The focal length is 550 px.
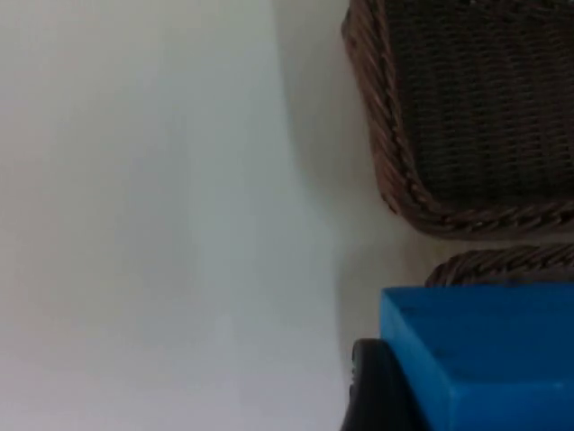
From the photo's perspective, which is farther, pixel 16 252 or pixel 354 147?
pixel 354 147

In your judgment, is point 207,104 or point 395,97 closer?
point 395,97

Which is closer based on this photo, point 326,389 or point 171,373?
point 171,373

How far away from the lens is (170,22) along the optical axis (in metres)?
0.327

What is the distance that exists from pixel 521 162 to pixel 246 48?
0.190 m

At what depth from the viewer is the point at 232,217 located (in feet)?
1.021

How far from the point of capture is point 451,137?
349mm

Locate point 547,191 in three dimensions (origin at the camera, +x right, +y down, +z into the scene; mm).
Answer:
(169, -15, 361)

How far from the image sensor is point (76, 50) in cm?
30.6

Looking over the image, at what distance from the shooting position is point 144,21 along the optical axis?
0.322 m

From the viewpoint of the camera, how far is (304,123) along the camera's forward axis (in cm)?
33.9

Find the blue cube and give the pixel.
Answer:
(487, 356)

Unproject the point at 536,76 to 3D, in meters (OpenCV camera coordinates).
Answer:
(0.170, -0.095, 0.382)

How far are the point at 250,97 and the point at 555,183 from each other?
0.207 m

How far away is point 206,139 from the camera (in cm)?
31.7

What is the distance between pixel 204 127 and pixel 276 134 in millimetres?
43

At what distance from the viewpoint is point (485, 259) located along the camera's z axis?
0.282m

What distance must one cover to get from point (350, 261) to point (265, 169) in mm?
74
